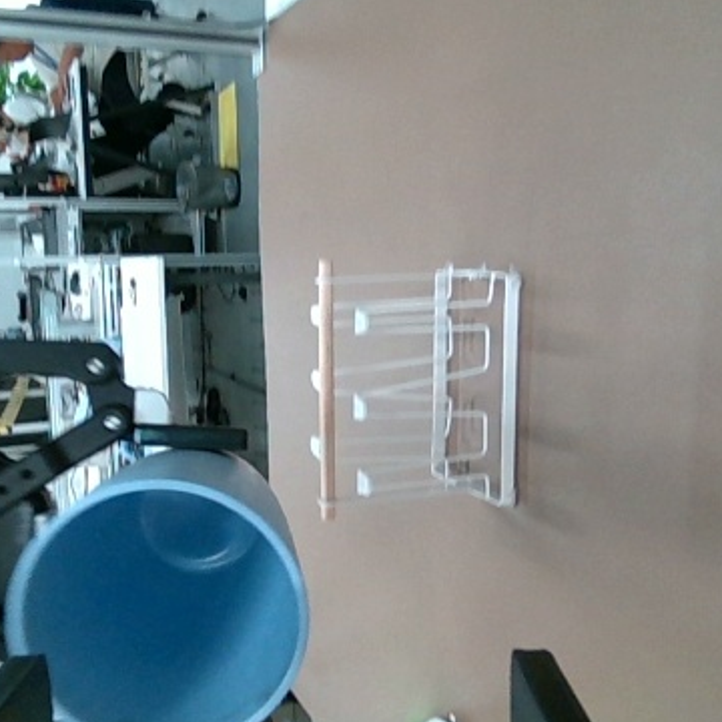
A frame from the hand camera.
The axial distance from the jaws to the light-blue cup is 9.8 cm.
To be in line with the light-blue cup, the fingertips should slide 4.7 cm left.
